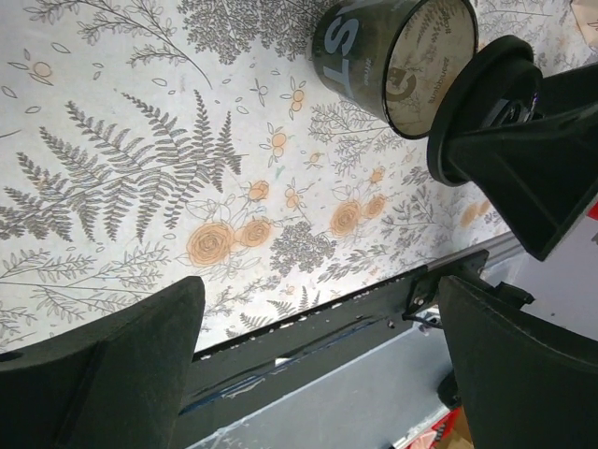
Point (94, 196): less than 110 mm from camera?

no

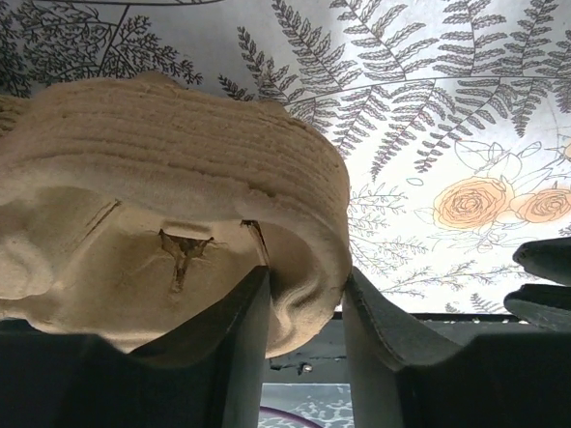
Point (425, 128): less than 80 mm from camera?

no

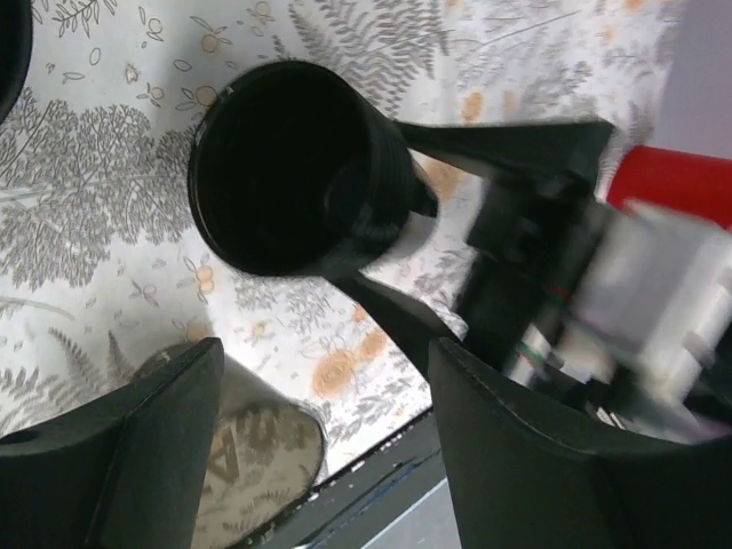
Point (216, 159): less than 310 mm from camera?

yes

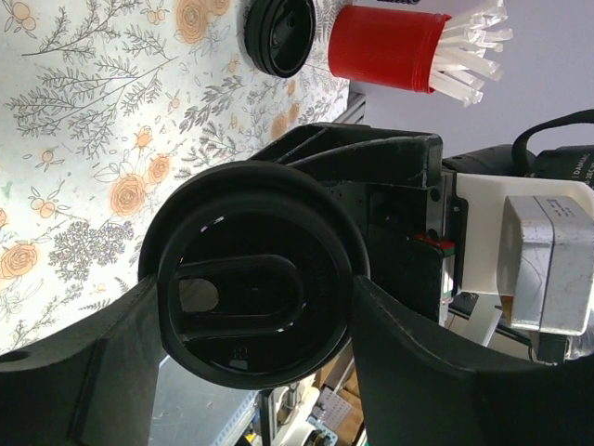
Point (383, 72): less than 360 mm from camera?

no

